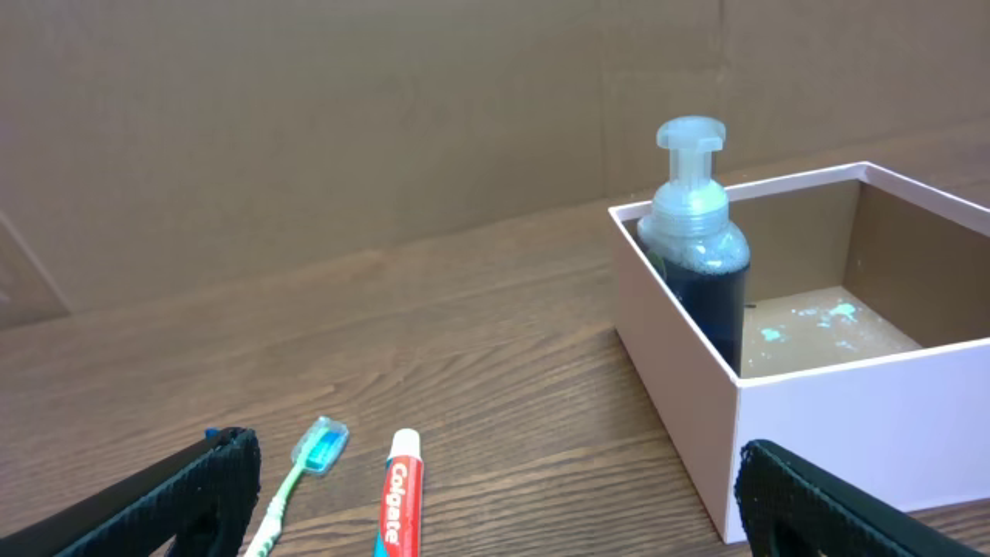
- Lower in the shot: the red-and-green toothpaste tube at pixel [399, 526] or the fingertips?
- The red-and-green toothpaste tube at pixel [399, 526] is lower in the shot.
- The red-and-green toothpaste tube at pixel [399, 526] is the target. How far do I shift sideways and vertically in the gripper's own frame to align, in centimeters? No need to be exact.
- Shift 5 centimeters to the left and 16 centimeters down.
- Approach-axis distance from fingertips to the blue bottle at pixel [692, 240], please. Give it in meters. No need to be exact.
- Approximately 0.19 meters.
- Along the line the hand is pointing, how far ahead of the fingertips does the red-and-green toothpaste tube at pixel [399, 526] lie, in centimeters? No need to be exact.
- 11 centimeters more.
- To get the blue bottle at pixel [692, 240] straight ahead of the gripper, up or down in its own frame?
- To aim directly at the blue bottle at pixel [692, 240], the end effector must shift, in its own frame, down.
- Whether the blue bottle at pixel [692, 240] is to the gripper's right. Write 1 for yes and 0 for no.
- 1
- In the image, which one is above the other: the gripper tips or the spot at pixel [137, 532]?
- The gripper tips appear above the spot at pixel [137, 532] in the image.
